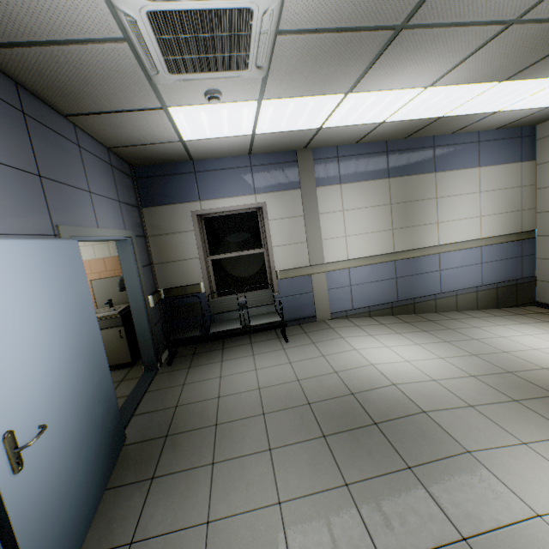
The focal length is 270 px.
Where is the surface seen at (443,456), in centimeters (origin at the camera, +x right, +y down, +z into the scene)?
(130, 141, 212)

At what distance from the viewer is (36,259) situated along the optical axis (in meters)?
1.85

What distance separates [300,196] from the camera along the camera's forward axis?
17.0 ft

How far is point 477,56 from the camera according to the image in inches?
106

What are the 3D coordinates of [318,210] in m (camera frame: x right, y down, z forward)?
(0.84, -1.22, 5.23)

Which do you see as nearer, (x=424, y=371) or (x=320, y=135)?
(x=424, y=371)

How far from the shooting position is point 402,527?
1682 millimetres

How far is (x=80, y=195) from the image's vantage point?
2.84 metres

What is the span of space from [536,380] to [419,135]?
14.4 ft

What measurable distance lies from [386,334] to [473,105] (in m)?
3.69

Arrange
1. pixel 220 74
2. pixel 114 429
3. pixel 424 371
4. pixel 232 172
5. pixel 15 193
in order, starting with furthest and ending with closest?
pixel 232 172
pixel 424 371
pixel 114 429
pixel 220 74
pixel 15 193

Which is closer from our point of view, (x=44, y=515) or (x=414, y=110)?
(x=44, y=515)

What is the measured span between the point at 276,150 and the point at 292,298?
2.74 m

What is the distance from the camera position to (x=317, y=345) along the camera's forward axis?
14.5ft

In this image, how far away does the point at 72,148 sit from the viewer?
2.84 meters

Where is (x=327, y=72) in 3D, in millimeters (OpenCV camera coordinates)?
(501, -1917, 2605)

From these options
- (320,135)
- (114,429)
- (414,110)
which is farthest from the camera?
(320,135)

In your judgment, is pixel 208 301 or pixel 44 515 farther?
pixel 208 301

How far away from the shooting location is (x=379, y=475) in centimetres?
204

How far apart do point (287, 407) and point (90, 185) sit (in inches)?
130

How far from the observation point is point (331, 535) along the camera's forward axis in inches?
66.5

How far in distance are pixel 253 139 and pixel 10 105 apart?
9.22 ft

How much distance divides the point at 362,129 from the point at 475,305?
457 centimetres
